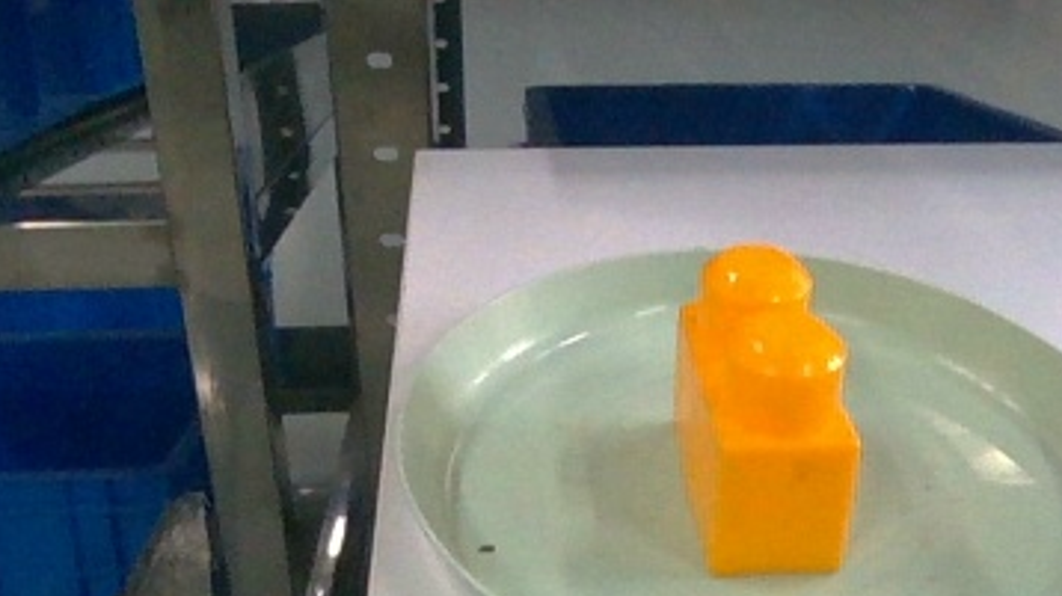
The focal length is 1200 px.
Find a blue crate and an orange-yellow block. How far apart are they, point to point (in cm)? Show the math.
Blue crate: pixel (16, 508), depth ≈ 83.5 cm
Orange-yellow block: pixel (769, 440), depth ≈ 25.8 cm
Difference across the image ≈ 44.6 cm
Depth difference = 83.5 − 25.8 = 57.7 cm
Distance = √(difference across the image² + depth difference²) = √(44.6² + 57.7²) = 72.9 cm
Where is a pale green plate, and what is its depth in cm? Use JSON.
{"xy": [1007, 538], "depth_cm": 28.8}
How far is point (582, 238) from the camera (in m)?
0.434
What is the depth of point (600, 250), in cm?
42.6
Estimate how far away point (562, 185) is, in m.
0.476
